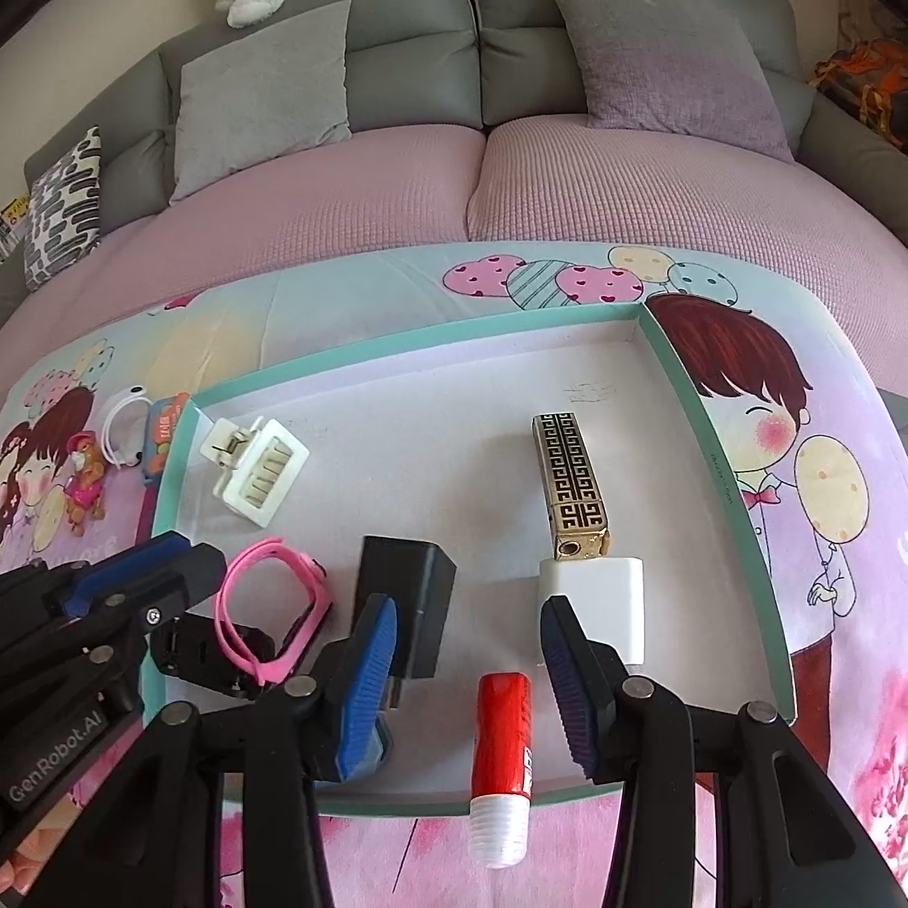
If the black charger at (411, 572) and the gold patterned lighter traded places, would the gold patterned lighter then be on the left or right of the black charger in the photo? Left
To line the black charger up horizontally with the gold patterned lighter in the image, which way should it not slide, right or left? Left
